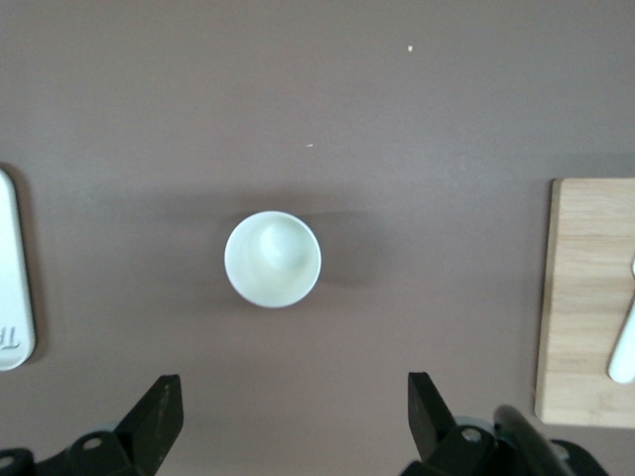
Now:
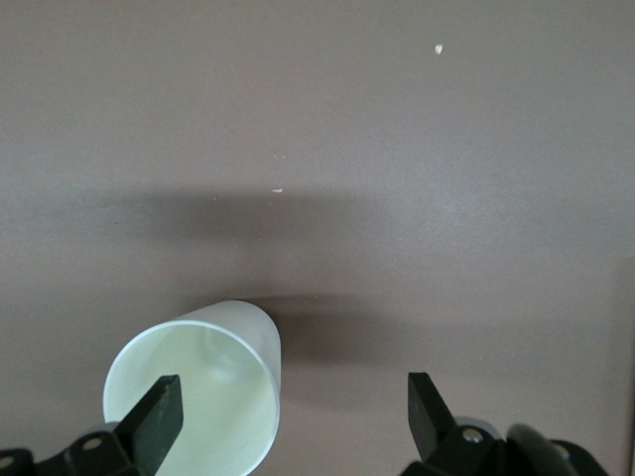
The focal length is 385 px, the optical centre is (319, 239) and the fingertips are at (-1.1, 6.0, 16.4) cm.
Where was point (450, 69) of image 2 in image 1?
[418, 61]
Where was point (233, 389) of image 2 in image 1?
[283, 271]
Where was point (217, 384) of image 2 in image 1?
[271, 270]
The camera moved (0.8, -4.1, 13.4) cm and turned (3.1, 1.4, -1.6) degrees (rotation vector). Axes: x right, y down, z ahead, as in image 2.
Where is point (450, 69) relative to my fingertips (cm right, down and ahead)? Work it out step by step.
Match in image 1: (418, 61)
Lens distortion: small
With the camera's turn undone = (418, 61) rotated by (-3.1, -1.4, 1.6) degrees = (410, 89)
Parallax in x = 410 - 450 = -40 px
Pixels from centre = 410 - 319 = 91 px
Depth = (focal length * move right - pixels from centre * move ahead) / parallax = (385 * 0.8 - 91 * 13.4) / (-40) = (308 - 1219.4) / (-40) = -911.4 / (-40) = 22.8 cm
Right of the camera = (x - centre x) * depth / focal length = (450 - 319) * 22.8 / 385 = 7.8 cm
Down from the camera = (y - centre y) * depth / focal length = (69 - 239) * 22.8 / 385 = -10.1 cm
Offset = (right, down, depth) - fingertips = (7.8, -10.1, 22.8) - (-1.1, 6.0, 16.4) = (8.9, -16.1, 6.4) cm
Would the fingertips close on that exact spot? no
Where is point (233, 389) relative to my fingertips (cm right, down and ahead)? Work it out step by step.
Match in image 1: (283, 271)
Lens distortion: small
With the camera's turn undone = (283, 271) rotated by (-3.1, -1.4, 1.6) degrees = (272, 291)
Parallax in y = 291 - 389 = -98 px
Pixels from centre = 291 - 239 = 52 px
Depth = (focal length * move down - pixels from centre * move ahead) / parallax = (385 * (-4.1) - 52 * 13.4) / (-98) = (-1578.5 - 696.8) / (-98) = -2275.3 / (-98) = 23.2 cm
Right of the camera = (x - centre x) * depth / focal length = (233 - 319) * 23.2 / 385 = -5.2 cm
Down from the camera = (y - centre y) * depth / focal length = (389 - 239) * 23.2 / 385 = 9.0 cm
Offset = (right, down, depth) - fingertips = (-5.2, 9.0, 23.2) - (-1.1, 6.0, 16.4) = (-4.1, 3.0, 6.8) cm
Would the fingertips close on that exact spot? no
